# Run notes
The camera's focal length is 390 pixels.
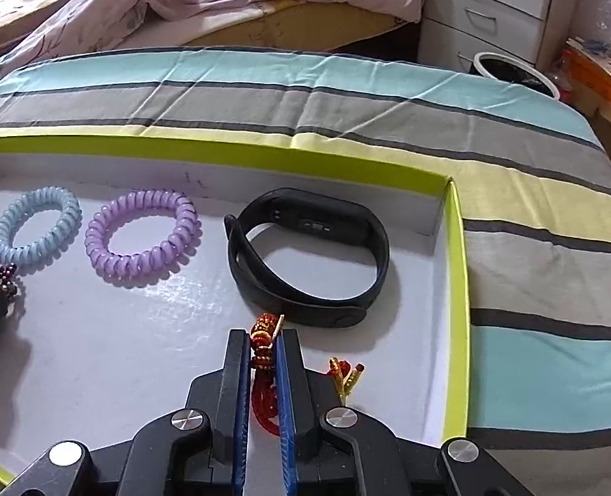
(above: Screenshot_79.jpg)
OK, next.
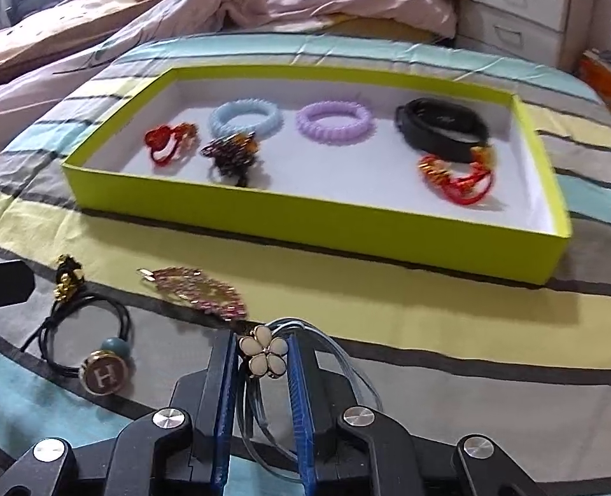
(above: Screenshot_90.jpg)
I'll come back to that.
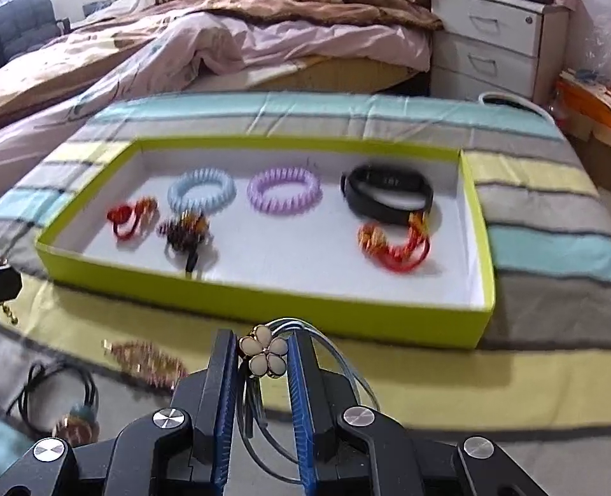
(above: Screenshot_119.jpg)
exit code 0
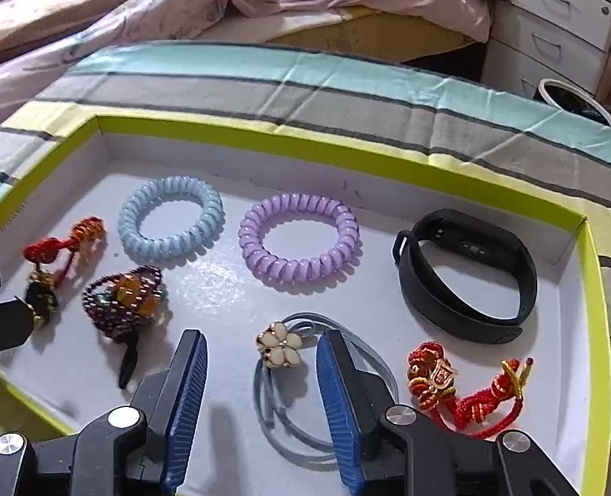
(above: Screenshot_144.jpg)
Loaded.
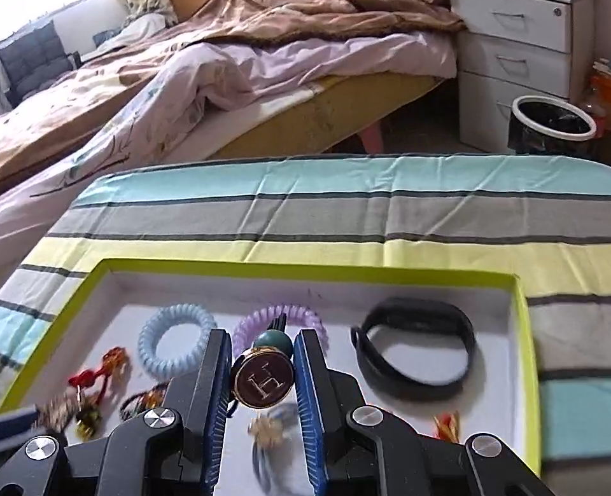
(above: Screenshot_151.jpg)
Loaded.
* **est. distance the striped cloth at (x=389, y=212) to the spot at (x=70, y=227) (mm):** 325
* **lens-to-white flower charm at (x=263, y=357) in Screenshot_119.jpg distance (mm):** 114
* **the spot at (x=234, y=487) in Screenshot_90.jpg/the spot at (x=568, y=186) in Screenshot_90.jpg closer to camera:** spot at (x=234, y=487) in Screenshot_90.jpg
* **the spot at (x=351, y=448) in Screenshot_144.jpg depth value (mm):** 75
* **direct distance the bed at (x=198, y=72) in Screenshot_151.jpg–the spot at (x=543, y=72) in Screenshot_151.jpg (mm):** 917
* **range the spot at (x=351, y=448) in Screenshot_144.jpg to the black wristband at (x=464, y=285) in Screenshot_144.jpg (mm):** 109
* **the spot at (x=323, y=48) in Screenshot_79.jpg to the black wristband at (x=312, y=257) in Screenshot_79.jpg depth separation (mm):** 755
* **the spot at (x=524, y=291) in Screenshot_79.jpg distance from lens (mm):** 153
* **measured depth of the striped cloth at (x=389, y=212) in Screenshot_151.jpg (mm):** 289
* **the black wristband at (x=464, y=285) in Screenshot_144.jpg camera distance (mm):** 163
